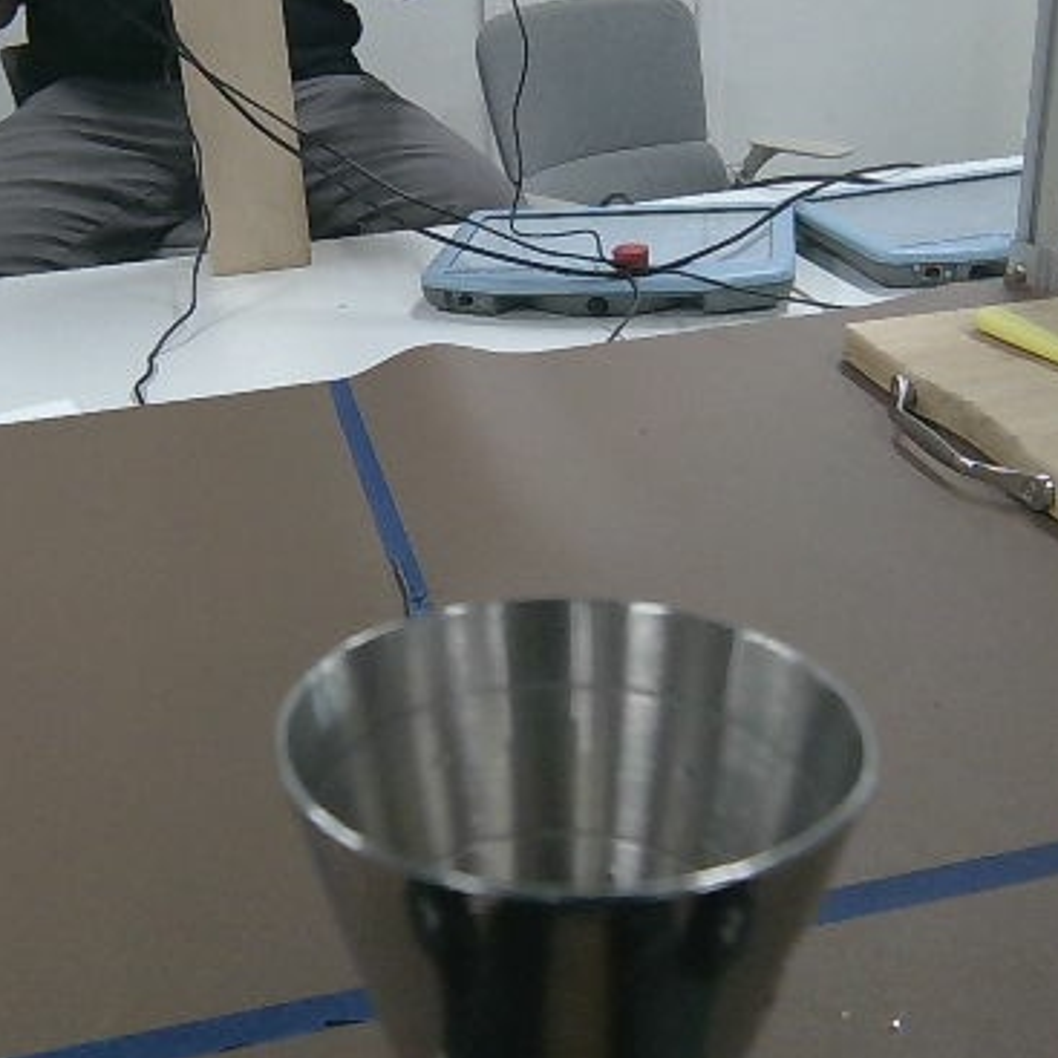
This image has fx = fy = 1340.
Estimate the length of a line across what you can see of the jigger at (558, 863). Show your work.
True span ≈ 6.7 cm
Endpoints: (318, 863), (831, 863)
Apparent span = 831 - 318 = 513 px
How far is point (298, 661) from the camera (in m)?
0.432
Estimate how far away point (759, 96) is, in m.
2.681
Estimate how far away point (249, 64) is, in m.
1.189
